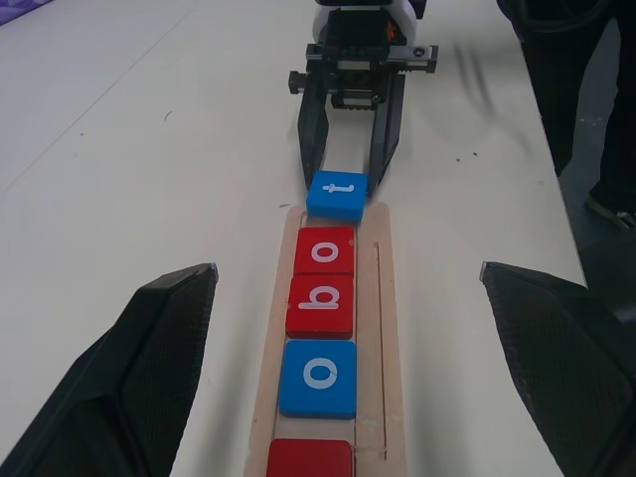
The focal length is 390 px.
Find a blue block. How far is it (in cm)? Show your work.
Pixel: (319, 368)
Edges: (317, 418), (320, 341)
Size in the image = √((320 - 317)² + (418 - 341)²) = 77 px
Actual size ≈ 2.9 cm
Distance from the camera = focal length · actual size / size in the image = 390 · 2.9 / 77 = 14.7 cm
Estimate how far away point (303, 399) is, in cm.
14.5
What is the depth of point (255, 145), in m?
0.280
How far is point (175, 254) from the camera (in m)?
0.223
